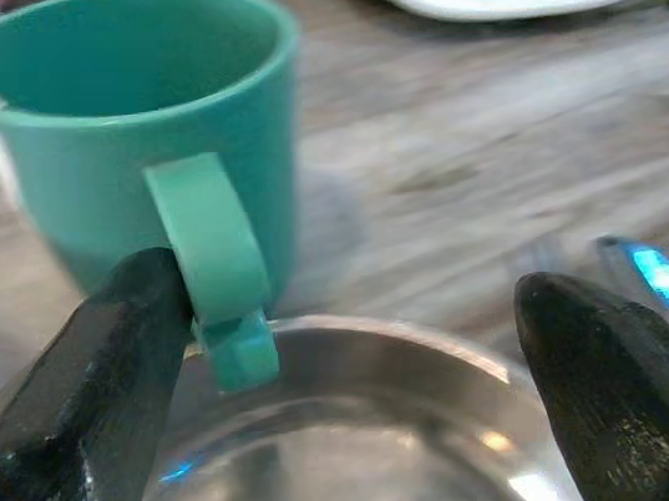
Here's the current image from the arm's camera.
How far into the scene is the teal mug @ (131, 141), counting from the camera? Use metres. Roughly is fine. Depth: 0.09 metres.
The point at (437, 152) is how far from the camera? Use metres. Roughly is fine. Around 0.26 metres.
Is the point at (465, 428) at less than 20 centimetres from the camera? Yep.
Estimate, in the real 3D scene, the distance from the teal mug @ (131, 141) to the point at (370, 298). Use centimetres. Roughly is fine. approx 11 centimetres
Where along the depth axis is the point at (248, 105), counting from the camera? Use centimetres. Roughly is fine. It's 11 centimetres away.
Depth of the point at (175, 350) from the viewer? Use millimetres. It's about 88 millimetres away.
